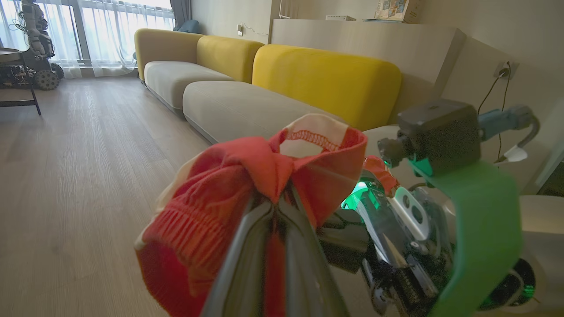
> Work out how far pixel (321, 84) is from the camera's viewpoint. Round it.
52 in
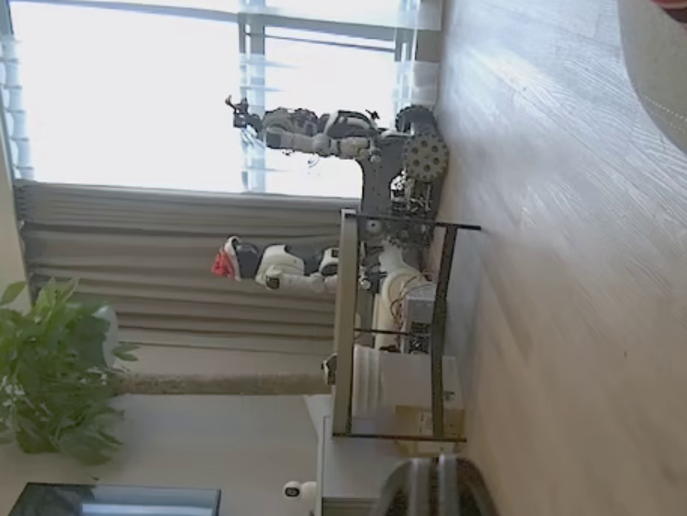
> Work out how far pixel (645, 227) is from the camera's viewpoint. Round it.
45 in
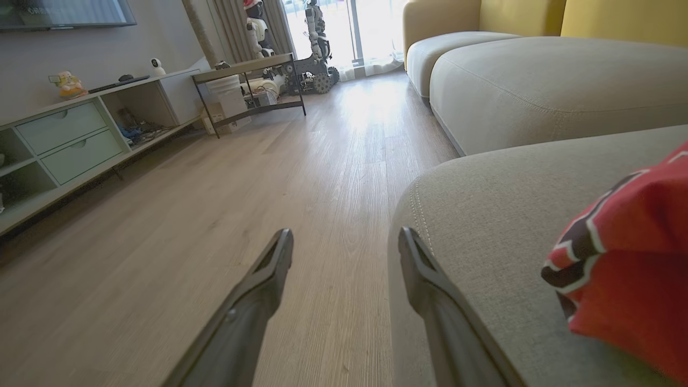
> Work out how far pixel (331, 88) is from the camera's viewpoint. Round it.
121 in
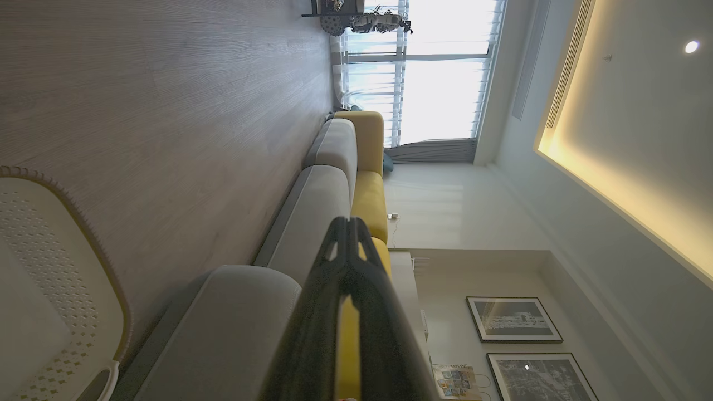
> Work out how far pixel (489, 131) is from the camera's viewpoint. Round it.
161 in
